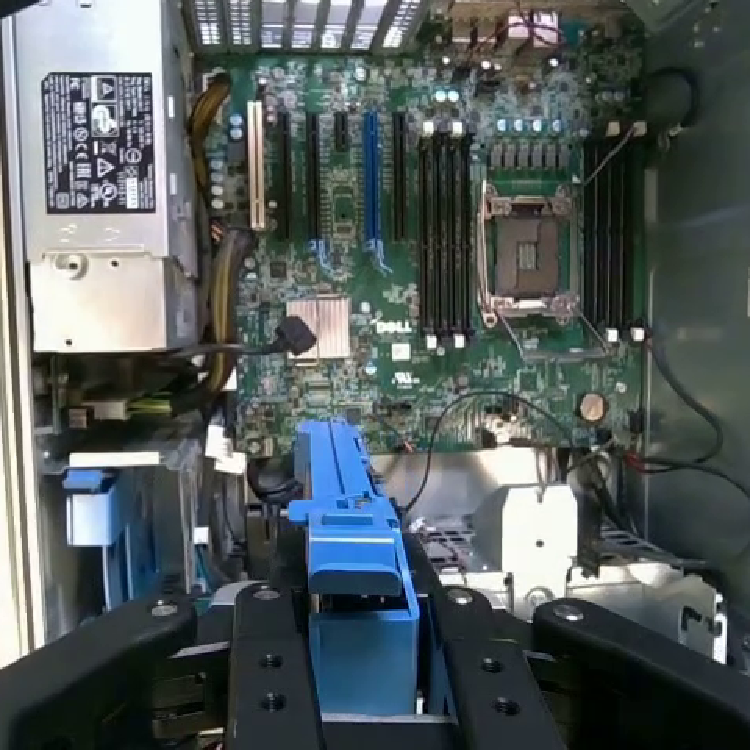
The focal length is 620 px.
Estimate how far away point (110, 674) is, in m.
0.088
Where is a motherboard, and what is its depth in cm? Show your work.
Position in the image: (438, 199)
Edge pixels: (422, 44), (437, 425)
Size in pixels = sqrt((437 - 422)^2 + (425 - 44)^2) = 381 px
Physical size ≈ 27.8 cm
Distance = focal length * physical size / size in pixels = 620 * 27.8 / 381 = 45.2 cm
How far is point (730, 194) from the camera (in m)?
0.374
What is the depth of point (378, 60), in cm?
44.0
